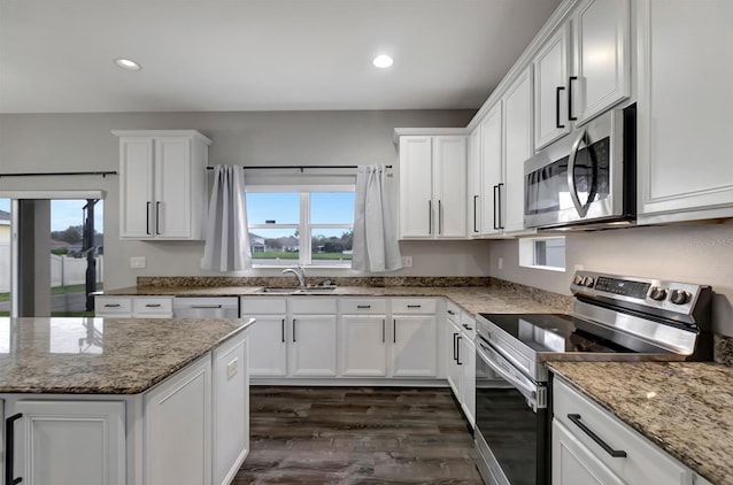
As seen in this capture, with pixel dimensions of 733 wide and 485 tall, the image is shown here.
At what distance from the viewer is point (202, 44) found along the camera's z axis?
2451 mm

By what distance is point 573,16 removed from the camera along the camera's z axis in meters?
1.57

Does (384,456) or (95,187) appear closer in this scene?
(384,456)

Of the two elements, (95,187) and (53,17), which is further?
(95,187)

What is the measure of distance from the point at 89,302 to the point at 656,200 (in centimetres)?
494

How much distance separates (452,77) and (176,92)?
2518 mm

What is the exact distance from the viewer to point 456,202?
10.7ft

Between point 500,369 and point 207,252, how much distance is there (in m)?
2.97

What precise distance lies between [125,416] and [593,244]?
2.30 m

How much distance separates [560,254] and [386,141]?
199 centimetres

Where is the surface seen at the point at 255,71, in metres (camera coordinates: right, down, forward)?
(-0.91, -1.40, 2.84)

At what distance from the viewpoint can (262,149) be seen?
12.1 feet

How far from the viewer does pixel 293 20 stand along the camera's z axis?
7.20 feet

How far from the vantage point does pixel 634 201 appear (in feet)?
4.05

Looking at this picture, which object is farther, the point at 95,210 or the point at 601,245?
the point at 95,210

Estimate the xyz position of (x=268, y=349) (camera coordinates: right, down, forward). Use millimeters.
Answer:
(-884, 967, 3114)

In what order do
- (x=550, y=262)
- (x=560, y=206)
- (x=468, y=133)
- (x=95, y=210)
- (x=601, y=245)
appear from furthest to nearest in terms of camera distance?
(x=95, y=210), (x=468, y=133), (x=550, y=262), (x=601, y=245), (x=560, y=206)

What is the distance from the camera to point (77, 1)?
81.1 inches

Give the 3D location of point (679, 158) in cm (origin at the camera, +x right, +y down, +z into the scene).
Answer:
(95, -26, 105)

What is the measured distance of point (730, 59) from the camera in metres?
0.90

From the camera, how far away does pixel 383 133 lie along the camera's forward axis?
362 cm

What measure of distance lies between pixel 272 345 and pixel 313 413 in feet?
2.41

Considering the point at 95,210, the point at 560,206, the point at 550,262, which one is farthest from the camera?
the point at 95,210
